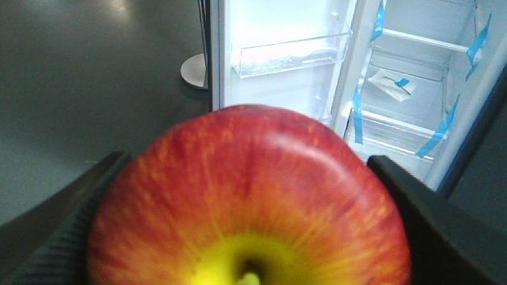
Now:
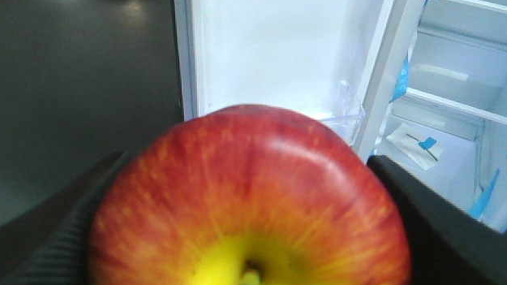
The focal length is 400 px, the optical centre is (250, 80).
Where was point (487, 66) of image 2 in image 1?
[448, 16]
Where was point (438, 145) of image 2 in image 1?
[411, 84]
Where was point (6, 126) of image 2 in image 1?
[22, 99]
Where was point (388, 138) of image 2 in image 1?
[369, 80]
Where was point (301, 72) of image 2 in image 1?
[301, 5]
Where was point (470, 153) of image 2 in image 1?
[438, 90]
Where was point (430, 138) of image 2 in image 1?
[404, 79]
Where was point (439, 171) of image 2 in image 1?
[412, 102]
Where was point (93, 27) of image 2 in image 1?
[91, 12]
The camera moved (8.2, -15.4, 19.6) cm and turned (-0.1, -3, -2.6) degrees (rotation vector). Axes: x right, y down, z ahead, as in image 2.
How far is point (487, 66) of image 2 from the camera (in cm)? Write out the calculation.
Same point in image 1: (448, 16)
Lens distortion: small
Corrected for the turn = (448, 16) rotated by (0.1, 3, 2.6) degrees = (478, 23)
Shift in y = 23 − 66 = -43 px
Pixels from centre = 23 − 80 = -57 px
Depth = (focal length × move down − pixels from centre × move ahead) ÷ shift = (400 × (-15.4) − (-57) × 19.6) ÷ (-43) = (-6160 − (-1117.2)) ÷ (-43) = -5042.8 ÷ (-43) = 117.3 cm
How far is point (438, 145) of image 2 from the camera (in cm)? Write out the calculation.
Same point in image 1: (411, 84)
Lens distortion: small
Corrected for the turn = (411, 84) rotated by (0.1, 3, 2.6) degrees = (436, 91)
Shift in y = 91 − 145 = -54 px
Pixels from centre = 91 − 80 = 11 px
Depth = (focal length × move down − pixels from centre × move ahead) ÷ shift = (400 × (-15.4) − 11 × 19.6) ÷ (-54) = (-6160 − 215.6) ÷ (-54) = -6375.6 ÷ (-54) = 118.1 cm
